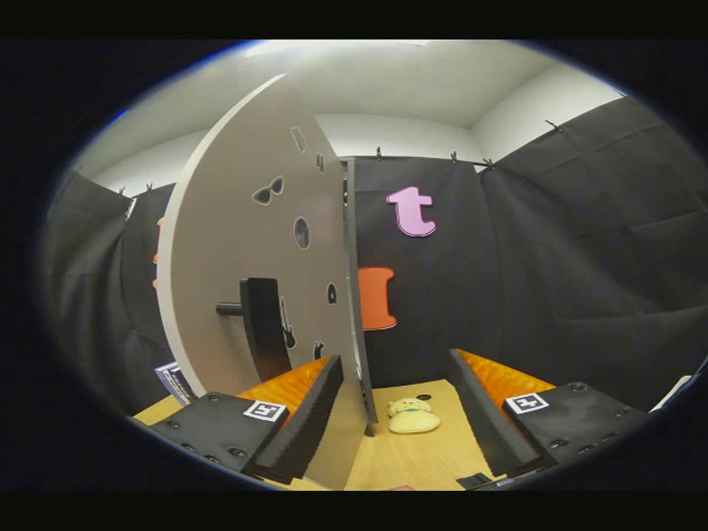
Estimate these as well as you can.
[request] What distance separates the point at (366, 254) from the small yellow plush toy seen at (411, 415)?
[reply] approximately 701 millimeters
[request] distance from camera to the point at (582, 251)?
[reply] approximately 594 millimeters
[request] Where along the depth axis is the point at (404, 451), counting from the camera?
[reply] approximately 443 millimeters
